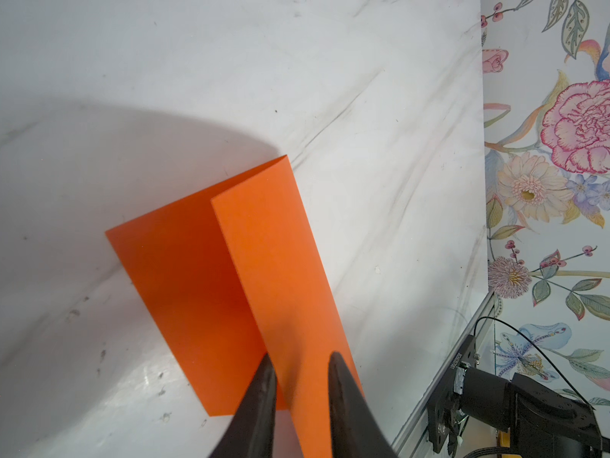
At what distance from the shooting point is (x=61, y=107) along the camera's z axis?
3.52 inches

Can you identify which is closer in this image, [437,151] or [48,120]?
[48,120]

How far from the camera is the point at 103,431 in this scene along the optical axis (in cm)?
10.2

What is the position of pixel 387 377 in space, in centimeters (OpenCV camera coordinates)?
(8.4, 14.0, 26.2)

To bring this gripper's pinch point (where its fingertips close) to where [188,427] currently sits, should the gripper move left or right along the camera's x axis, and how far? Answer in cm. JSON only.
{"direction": "left", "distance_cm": 5.5}

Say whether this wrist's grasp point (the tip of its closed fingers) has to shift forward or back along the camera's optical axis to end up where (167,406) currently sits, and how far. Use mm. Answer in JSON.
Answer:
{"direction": "forward", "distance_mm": 23}

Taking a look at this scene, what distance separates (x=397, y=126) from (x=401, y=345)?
0.718 ft

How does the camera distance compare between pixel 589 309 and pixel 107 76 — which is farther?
pixel 589 309

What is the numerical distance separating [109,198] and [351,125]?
0.17 meters

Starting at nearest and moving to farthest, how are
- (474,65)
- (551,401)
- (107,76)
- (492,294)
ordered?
(107,76)
(551,401)
(474,65)
(492,294)

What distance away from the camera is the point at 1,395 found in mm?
83

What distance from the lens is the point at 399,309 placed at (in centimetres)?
27.8

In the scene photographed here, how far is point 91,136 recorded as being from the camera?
0.10 meters

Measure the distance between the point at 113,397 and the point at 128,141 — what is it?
0.10 metres

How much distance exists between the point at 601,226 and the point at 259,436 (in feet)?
2.33

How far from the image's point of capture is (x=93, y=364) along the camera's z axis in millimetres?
99

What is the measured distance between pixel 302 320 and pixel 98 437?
0.09 m

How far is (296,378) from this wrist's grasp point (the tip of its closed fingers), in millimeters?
4

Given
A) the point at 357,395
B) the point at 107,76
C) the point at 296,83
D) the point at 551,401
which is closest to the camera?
the point at 357,395

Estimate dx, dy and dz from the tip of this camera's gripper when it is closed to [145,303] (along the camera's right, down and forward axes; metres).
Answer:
(-0.067, -0.019, 0.014)

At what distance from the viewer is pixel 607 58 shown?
445mm

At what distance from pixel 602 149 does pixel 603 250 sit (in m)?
0.18

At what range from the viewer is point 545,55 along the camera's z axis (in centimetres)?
49.4

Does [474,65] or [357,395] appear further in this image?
[474,65]

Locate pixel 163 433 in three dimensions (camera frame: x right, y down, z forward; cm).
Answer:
(-6.4, 8.6, 11.7)

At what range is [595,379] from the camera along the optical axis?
528 millimetres

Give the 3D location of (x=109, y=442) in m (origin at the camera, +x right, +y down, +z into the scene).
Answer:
(-0.078, 0.079, 0.104)
